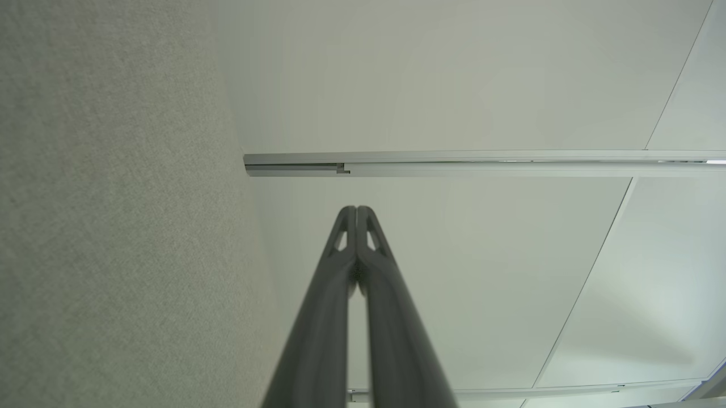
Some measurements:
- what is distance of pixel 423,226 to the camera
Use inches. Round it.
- It's about 31 in away.
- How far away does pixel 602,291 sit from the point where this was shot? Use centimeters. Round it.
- Pixel 602,291 sits about 87 cm away.
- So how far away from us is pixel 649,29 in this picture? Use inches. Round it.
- The camera is 22 in from pixel 649,29.
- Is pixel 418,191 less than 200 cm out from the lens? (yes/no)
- Yes.
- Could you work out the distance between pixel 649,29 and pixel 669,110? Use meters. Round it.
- Looks like 0.21 m.
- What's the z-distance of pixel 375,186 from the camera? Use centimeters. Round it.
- I'd estimate 73 cm.
